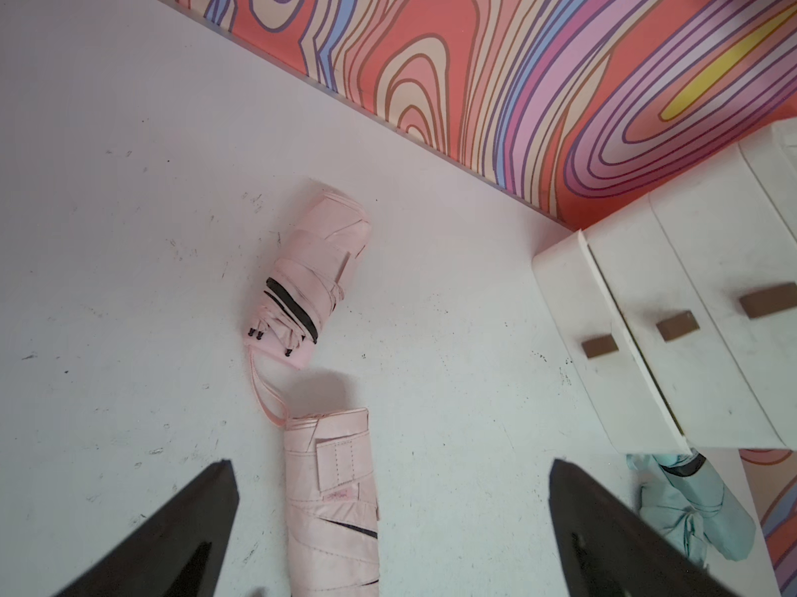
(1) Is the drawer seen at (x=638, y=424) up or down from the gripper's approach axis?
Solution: down
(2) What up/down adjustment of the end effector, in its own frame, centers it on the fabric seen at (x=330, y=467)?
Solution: down: 11.8 cm
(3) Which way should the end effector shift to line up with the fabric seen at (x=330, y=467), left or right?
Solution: left
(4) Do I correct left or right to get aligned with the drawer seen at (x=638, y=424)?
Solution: right
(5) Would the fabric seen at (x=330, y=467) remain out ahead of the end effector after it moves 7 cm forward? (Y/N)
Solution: Y
